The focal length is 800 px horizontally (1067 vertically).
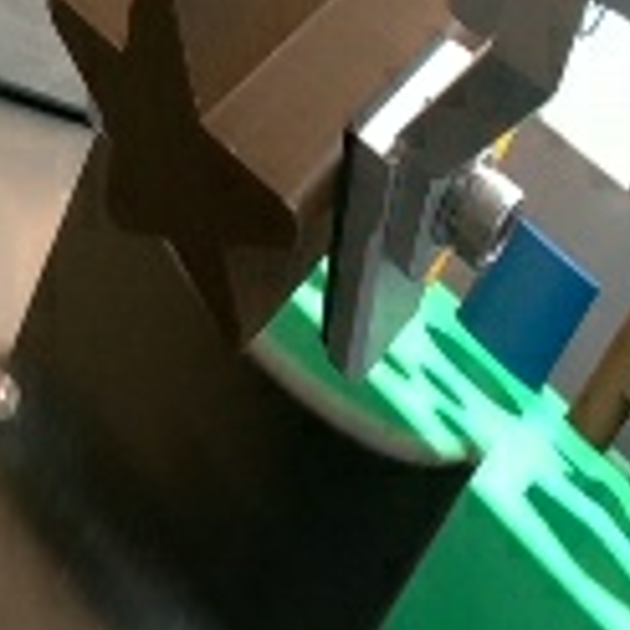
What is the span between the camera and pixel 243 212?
0.414 feet

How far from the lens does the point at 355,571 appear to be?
184 millimetres

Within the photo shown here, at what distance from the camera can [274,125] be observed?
0.12 meters

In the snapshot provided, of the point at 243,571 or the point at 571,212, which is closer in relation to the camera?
the point at 243,571

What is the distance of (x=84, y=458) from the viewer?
212 millimetres

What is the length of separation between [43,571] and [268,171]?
0.10 metres

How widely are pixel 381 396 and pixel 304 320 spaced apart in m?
0.03

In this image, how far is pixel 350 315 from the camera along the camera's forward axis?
124mm

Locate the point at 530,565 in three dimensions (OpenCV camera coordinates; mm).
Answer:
(63, 56, 247)

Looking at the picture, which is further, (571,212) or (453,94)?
(571,212)

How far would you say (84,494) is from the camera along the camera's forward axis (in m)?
0.20

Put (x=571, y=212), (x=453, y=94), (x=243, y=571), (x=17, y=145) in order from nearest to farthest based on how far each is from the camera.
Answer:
(x=453, y=94) < (x=243, y=571) < (x=17, y=145) < (x=571, y=212)

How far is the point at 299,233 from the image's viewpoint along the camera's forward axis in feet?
0.40

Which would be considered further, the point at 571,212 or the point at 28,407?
the point at 571,212

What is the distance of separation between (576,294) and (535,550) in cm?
18.6

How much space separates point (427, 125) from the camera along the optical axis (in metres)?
0.11

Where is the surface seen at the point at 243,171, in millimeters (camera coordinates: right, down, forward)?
(-11, -16, 121)

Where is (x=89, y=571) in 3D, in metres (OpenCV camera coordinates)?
(-0.053, 0.045, 0.181)

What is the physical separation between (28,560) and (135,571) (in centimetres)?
3.0

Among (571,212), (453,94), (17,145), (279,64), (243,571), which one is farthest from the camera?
(571,212)

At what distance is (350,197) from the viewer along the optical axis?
0.11m

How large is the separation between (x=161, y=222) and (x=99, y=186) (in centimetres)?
7.9

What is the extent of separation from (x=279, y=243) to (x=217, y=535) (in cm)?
9.2
